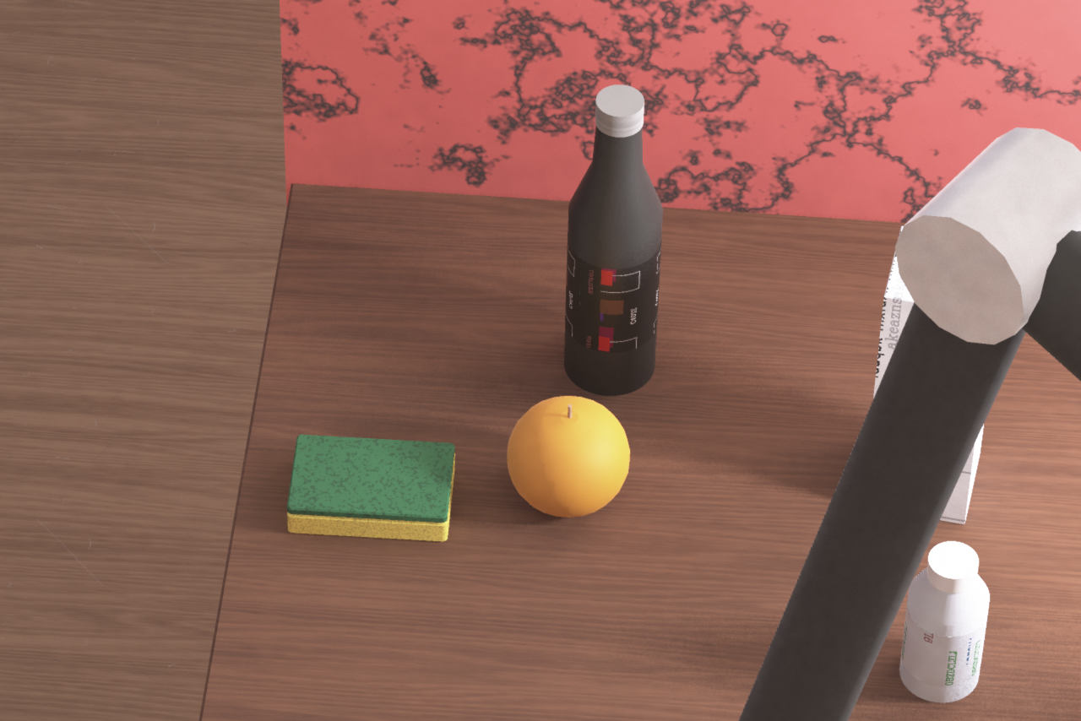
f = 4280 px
Q: 0.1m of clearance, enough for the bottle near <613, 256>? (yes/no)
A: Yes
Q: Looking at this picture, how long is the sponge near <371, 488>? Tell me briefly.
A: Estimated 0.10m.
Q: In three-dimensional space, how far apart are the bottle near <613, 256> and the sponge near <371, 488>? Tell me briefly.
A: Best guess: 0.21m.
